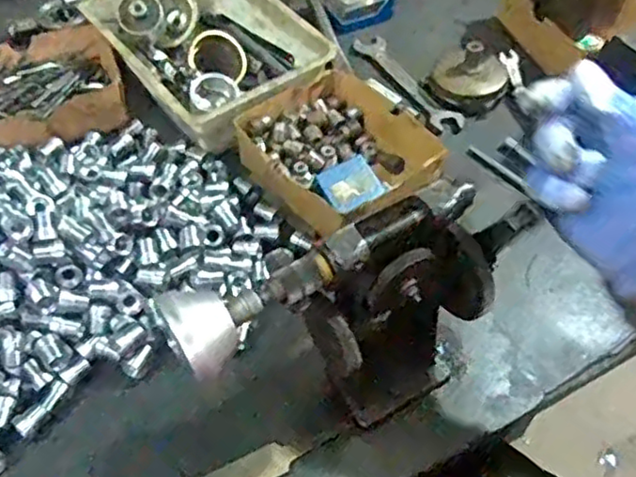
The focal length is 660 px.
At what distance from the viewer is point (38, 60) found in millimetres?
705

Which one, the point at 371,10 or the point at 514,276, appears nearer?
the point at 514,276

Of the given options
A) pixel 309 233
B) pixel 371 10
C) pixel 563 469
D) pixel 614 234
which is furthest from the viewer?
pixel 563 469

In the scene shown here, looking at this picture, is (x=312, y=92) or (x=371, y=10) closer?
(x=312, y=92)

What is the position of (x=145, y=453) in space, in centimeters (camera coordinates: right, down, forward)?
(-12.9, 16.0, 47.5)

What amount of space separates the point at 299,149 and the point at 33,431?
0.34m

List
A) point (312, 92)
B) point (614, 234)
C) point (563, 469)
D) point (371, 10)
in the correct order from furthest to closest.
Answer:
point (563, 469), point (371, 10), point (312, 92), point (614, 234)

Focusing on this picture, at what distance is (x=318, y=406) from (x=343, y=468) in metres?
0.05

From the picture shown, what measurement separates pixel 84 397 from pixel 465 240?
11.99 inches

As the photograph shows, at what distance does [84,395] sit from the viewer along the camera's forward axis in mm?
489

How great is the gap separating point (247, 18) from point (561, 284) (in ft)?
1.47

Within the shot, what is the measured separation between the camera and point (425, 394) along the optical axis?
500 mm

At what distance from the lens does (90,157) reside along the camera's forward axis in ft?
2.03

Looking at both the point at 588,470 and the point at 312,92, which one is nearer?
the point at 312,92

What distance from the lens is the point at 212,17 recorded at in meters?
0.79

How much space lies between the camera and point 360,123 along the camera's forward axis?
0.66 metres

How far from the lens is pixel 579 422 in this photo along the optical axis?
3.703ft

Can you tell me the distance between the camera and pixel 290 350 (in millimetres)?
505

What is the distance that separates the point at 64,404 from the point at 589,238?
38.5 centimetres

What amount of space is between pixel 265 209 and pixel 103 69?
27.4 centimetres

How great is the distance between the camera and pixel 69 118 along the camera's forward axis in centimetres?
65.6

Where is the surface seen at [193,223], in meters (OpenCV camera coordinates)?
(-0.109, -0.012, 0.566)

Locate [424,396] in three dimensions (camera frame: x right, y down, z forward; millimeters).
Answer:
(81, 121, 499)
